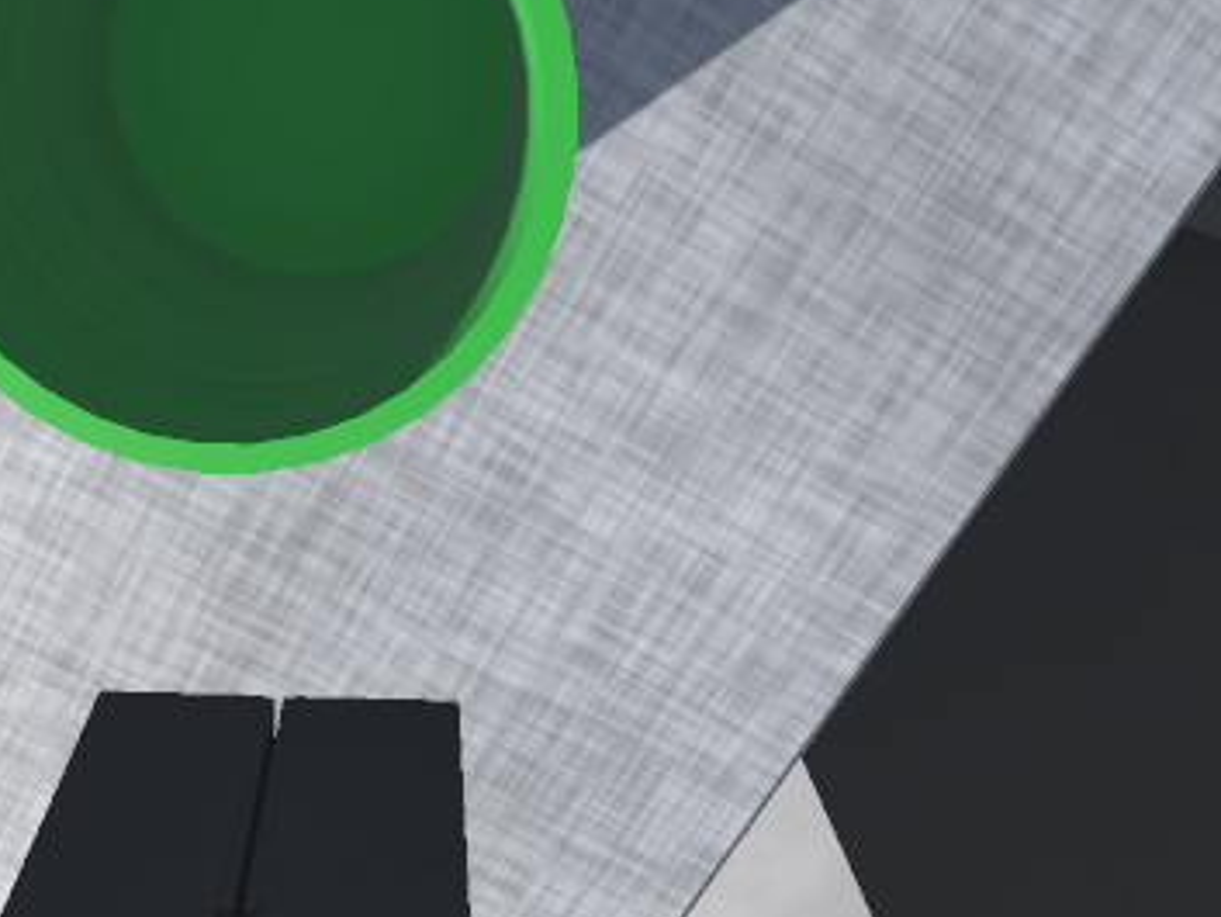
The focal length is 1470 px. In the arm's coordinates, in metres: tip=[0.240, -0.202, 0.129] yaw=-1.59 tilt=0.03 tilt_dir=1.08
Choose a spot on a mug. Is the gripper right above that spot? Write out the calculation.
Mug: pixel (195, 102)
Where the gripper would land: (365, 402)
Offset right in the image ≈ -0.026 m
Offset up in the image ≈ 0.046 m
Image right, in the arm's axes = (cos(yaw), sin(yaw)) = (cos(-1.59), sin(-1.59)) = (-0.019, -1.000)
Image up, in the arm's axes = (-sin(yaw), cos(yaw)) = (1.000, -0.019)
Move = offset right × image right + offset up × image up = -0.026 × (-0.019, -1.000) + 0.046 × (1.000, -0.019) = (0.046, 0.025) m
New position = tip + move = (0.240, -0.202) + (0.046, 0.025) = (0.286, -0.177) m
Length of the move = √(0.046² + 0.025²) = 0.052 m
Lined up (within 0.02 m)? 0.052 ≥ 0.02, so no
